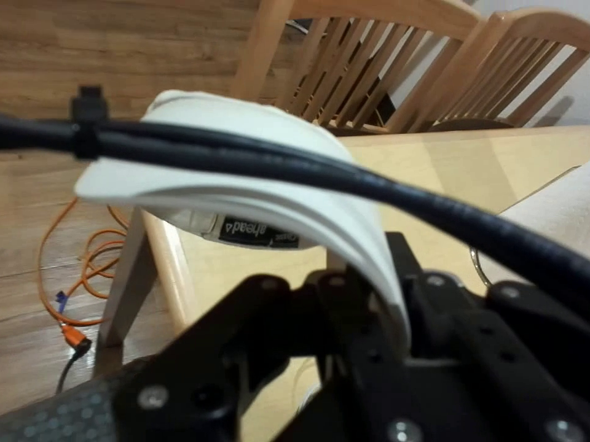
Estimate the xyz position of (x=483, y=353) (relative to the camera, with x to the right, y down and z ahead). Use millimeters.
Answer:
(38, 27, 91)

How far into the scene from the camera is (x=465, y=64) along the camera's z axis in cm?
91.5

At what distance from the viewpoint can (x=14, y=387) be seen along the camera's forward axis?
39.39 inches

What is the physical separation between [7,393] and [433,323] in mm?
1156

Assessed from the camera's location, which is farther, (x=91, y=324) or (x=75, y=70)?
(x=75, y=70)

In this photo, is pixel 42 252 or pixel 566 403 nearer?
pixel 566 403

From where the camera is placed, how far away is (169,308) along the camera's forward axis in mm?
455

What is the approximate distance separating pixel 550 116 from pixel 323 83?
0.868 metres

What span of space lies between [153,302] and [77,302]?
7.28 inches

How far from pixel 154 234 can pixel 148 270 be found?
0.251m

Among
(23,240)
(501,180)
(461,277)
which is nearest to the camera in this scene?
(461,277)

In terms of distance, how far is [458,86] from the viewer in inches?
38.46

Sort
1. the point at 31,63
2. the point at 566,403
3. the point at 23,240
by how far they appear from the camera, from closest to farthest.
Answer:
the point at 566,403, the point at 23,240, the point at 31,63

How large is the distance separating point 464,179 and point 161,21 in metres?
1.442

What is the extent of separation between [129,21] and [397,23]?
4.143 feet

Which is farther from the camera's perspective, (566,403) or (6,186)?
(6,186)

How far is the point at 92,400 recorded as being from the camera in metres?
0.643

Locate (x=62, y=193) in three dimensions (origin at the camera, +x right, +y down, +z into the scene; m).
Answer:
(-0.643, -0.076, 1.251)

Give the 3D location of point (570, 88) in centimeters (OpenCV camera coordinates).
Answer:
(78.0, -37.8, 128.1)

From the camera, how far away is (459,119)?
3.922 ft

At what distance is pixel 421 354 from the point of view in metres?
0.118

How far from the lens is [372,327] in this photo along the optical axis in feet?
0.325

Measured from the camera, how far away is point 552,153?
0.918 m
